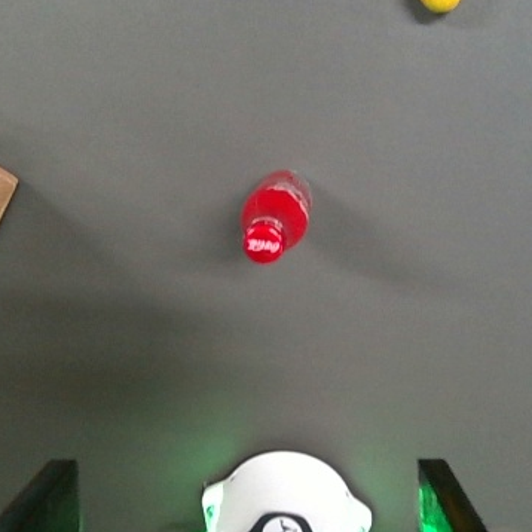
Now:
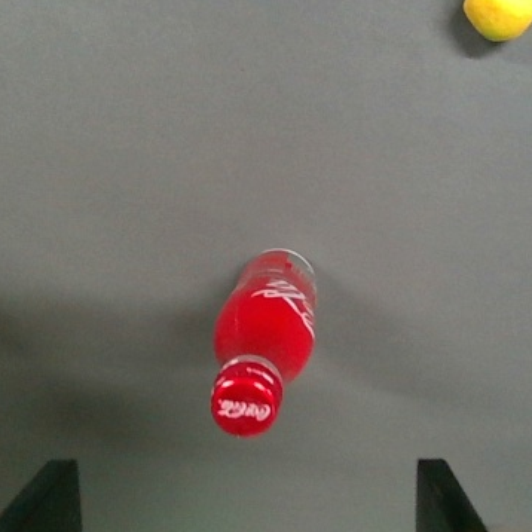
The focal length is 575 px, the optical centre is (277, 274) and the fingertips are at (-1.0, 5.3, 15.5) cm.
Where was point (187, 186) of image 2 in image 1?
[217, 123]
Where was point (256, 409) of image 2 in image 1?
[270, 244]
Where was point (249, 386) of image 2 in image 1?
[266, 232]
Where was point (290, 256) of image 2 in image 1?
[292, 173]
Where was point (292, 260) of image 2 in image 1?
[293, 175]
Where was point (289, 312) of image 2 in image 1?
[291, 199]
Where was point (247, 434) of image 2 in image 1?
[264, 263]
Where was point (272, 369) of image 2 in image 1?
[281, 225]
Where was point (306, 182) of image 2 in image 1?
[303, 118]
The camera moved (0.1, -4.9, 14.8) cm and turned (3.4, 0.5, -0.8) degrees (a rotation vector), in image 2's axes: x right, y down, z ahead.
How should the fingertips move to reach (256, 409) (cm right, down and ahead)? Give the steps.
Same point in image 1: (270, 244)
Lens distortion: small
Corrected for the turn = (270, 244) rotated by (-3.4, -0.5, 0.8) degrees = (265, 278)
Shift in y = 278 − 409 = -131 px
Pixels from centre = 278 − 274 = 4 px
Depth = (focal length × move down − pixels from centre × move ahead) / shift = (575 × (-4.9) − 4 × 14.8) / (-131) = (-2817.5 − 59.2) / (-131) = -2876.7 / (-131) = 22.0 cm
Right of the camera = (x − centre x) × depth / focal length = (256 − 277) × 22.0 / 575 = -0.8 cm
Down from the camera = (y − centre y) × depth / focal length = (409 − 274) × 22.0 / 575 = 5.2 cm
Offset = (right, down, depth) − fingertips = (-0.8, 5.2, 22.0) − (-1.0, 5.3, 15.5) = (0.2, -0.1, 6.5) cm
Is that point where the fingertips would close? no
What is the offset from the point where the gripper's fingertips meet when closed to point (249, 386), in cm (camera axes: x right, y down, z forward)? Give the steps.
Same point in image 1: (266, 232)
Lens distortion: small
Corrected for the turn = (266, 232) rotated by (-3.4, -0.5, 0.8) degrees = (261, 266)
Shift in y = 266 − 386 = -120 px
Pixels from centre = 266 − 274 = -8 px
Depth = (focal length × move down − pixels from centre × move ahead) / shift = (575 × (-4.9) − (-8) × 14.8) / (-120) = (-2817.5 − (-118.4)) / (-120) = -2699.1 / (-120) = 22.5 cm
Right of the camera = (x − centre x) × depth / focal length = (249 − 277) × 22.5 / 575 = -1.1 cm
Down from the camera = (y − centre y) × depth / focal length = (386 − 274) × 22.5 / 575 = 4.4 cm
Offset = (right, down, depth) − fingertips = (-1.1, 4.4, 22.5) − (-1.0, 5.3, 15.5) = (-0.1, -0.9, 7.0) cm
Is that point where the fingertips would close? no
